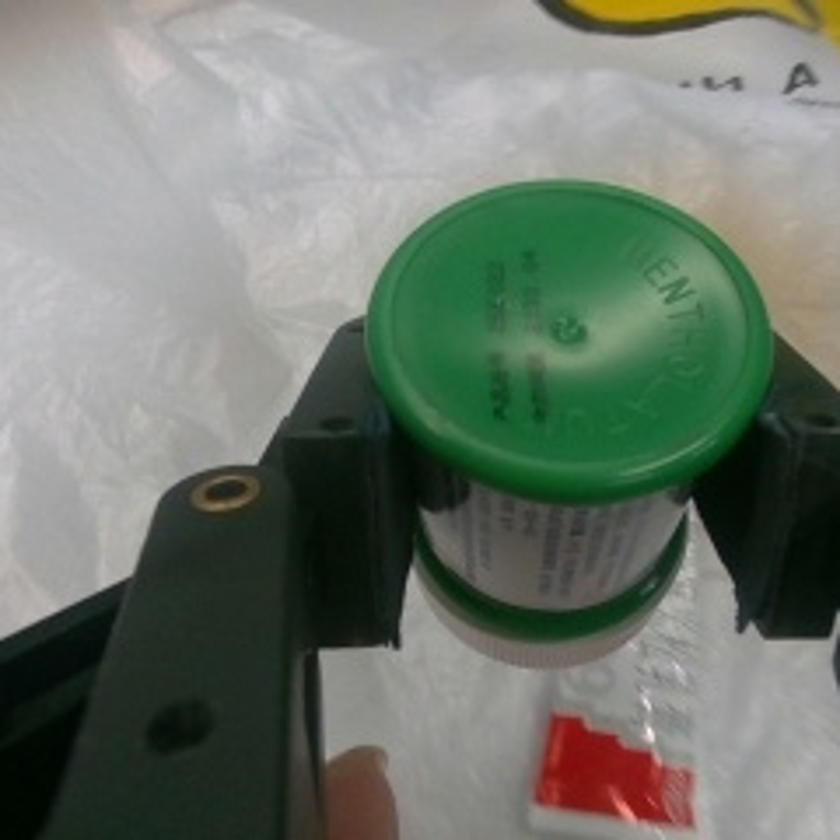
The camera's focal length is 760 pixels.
### To pick up the green cap, how wide is it across? Use centimetres. Roughly is fine. Return JSON.
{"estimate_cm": 4}

### what is distance of the green cap to the camera
Use centimetres. Roughly is fine. Return JSON.
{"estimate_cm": 7}

